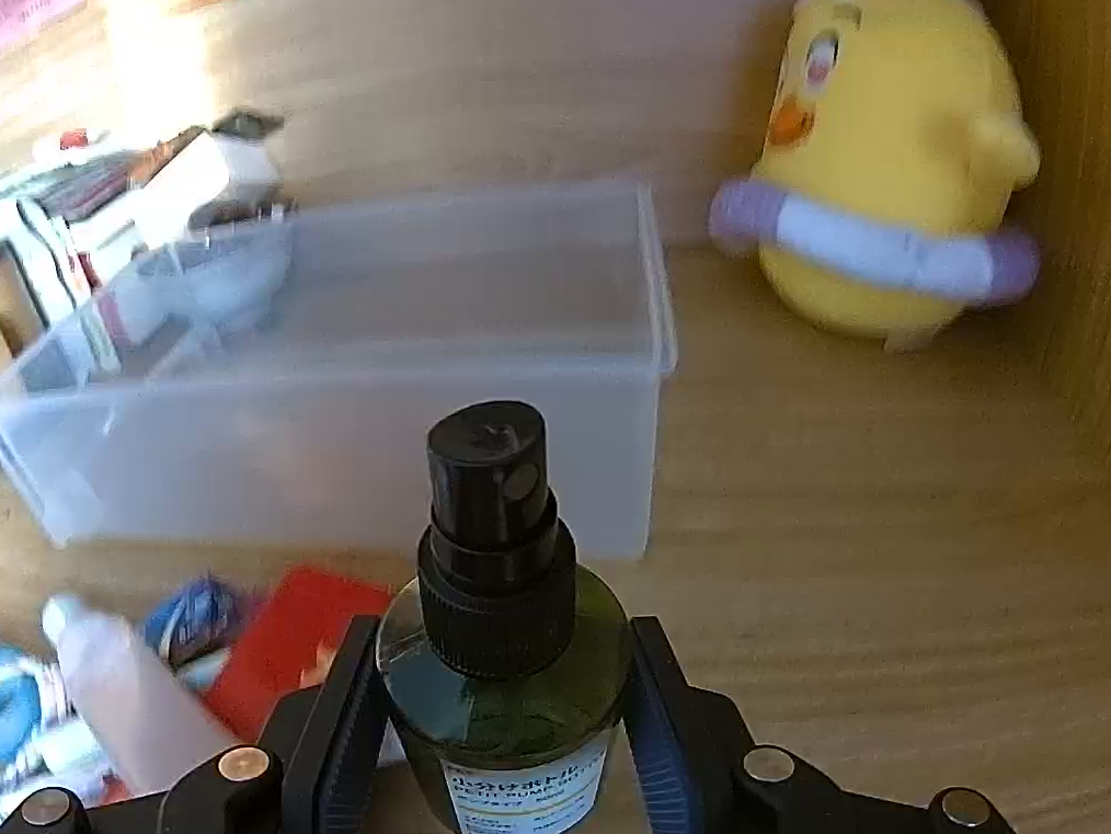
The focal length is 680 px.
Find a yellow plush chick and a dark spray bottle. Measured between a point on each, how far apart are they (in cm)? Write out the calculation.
Yellow plush chick: at (897, 115), depth: about 20.5 cm
Dark spray bottle: at (502, 650), depth: about 8.9 cm
Gap in the image plane: about 22.5 cm
Depth gap = 20.5 - 8.9 = 11.6 cm
Straight-line distance = sqrt(gap in the image plane^2 + depth gap^2) = sqrt(22.5^2 + 11.6^2) = 25.3 cm
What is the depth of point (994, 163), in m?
0.172
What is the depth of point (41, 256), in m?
0.322
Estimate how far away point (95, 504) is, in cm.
23.9
